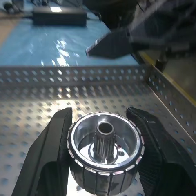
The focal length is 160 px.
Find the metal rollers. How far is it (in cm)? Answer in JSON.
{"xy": [104, 152], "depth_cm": 7.3}
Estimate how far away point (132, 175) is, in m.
0.071
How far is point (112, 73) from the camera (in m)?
0.294
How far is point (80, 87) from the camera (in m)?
0.279
